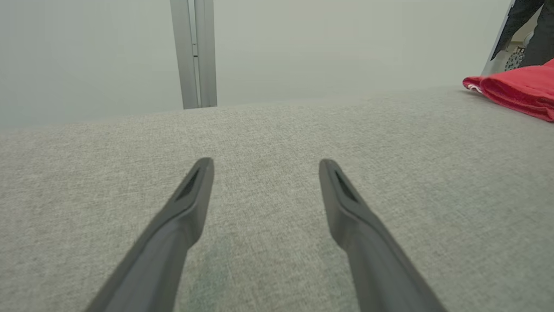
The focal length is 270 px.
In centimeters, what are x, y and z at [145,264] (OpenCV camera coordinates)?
(-3.2, 2.6, 6.1)

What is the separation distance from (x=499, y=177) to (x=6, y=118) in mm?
723

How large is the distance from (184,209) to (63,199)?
0.346 ft

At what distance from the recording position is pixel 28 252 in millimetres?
103

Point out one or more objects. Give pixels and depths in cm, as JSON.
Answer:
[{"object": "grey upright post", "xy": [192, 38], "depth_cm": 51.7}]

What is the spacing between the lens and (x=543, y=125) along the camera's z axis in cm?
28.8

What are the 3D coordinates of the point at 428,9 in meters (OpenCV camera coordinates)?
(0.406, -0.393, 0.718)

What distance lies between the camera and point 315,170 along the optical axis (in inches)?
6.84

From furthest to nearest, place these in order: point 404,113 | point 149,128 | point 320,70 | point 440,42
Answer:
point 440,42
point 320,70
point 404,113
point 149,128

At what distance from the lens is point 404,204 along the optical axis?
153 millimetres

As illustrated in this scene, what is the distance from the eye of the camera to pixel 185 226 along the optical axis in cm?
7.5

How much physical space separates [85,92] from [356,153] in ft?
1.759

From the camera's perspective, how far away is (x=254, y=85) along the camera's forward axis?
623 mm

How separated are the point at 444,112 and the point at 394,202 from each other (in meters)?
0.193

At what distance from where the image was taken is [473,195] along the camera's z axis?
165 mm

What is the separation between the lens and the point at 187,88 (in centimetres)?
56.3

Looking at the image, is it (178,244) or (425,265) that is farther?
(425,265)

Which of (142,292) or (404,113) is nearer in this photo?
(142,292)
